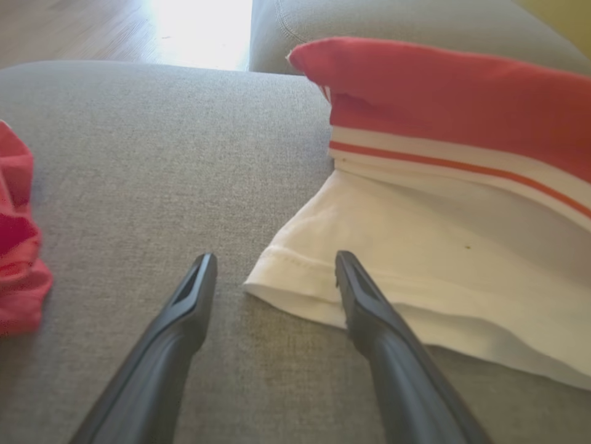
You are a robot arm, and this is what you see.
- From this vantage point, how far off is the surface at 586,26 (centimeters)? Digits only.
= 53.6
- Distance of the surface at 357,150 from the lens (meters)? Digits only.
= 0.147
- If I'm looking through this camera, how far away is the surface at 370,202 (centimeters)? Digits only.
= 14.0
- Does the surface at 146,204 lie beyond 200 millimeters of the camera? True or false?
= False
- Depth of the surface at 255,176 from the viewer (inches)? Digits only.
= 6.2
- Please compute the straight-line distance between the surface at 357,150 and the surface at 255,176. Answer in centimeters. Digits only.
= 5.3
